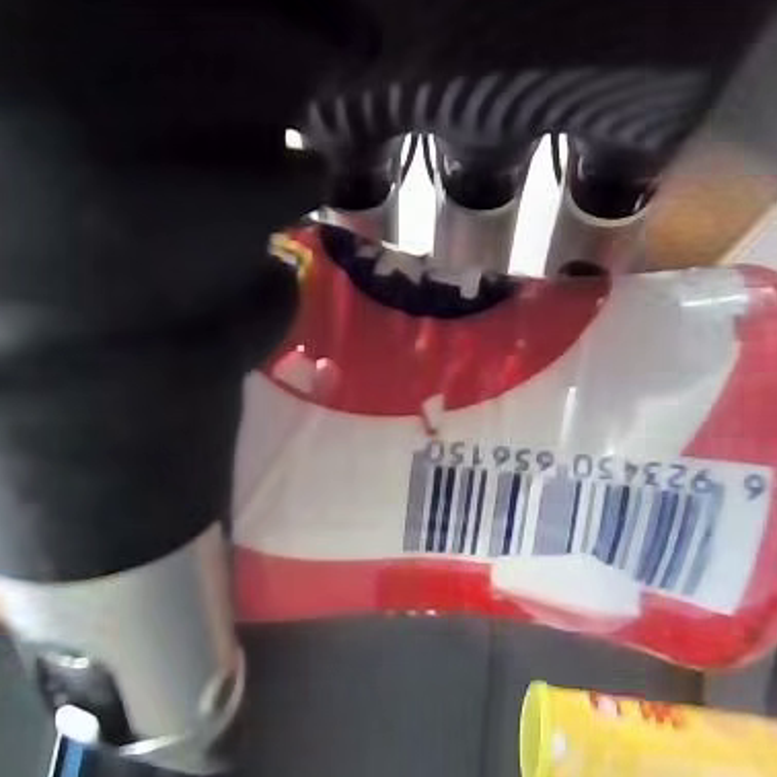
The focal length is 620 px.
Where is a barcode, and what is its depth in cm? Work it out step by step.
Pixel: (654, 533)
Edge pixels: (408, 505), (715, 540)
Size in the image = sqrt((715 - 408)**2 + (540 - 505)**2) = 309 px
Actual size ~ 4.4 cm
Distance from the camera = focal length * actual size / size in the image = 620 * 4.4 / 309 = 8.8 cm
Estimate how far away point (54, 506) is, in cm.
6.5
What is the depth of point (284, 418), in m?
0.095
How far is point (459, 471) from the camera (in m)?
0.093
